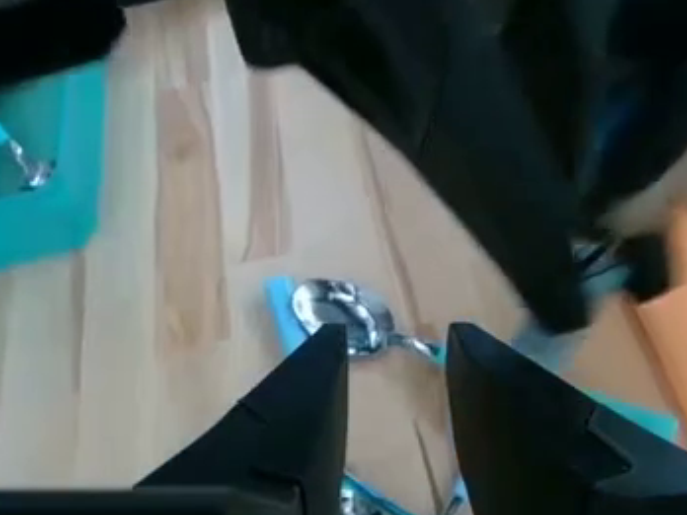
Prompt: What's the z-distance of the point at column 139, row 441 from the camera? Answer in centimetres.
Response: 33.6 cm

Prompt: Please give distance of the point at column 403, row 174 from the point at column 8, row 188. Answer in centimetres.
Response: 27.2 cm

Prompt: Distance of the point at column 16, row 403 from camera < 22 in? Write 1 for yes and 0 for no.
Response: 1

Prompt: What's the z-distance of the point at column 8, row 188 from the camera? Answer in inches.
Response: 17.6 in

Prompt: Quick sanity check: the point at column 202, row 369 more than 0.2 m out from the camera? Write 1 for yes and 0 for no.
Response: 1

